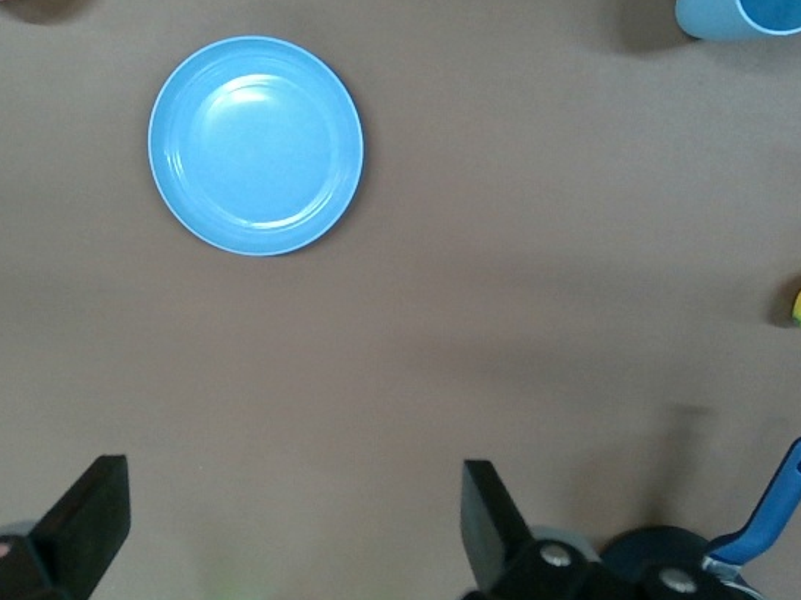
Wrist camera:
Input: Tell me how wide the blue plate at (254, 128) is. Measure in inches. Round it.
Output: 8 in.
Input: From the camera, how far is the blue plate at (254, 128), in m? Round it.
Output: 0.53 m.
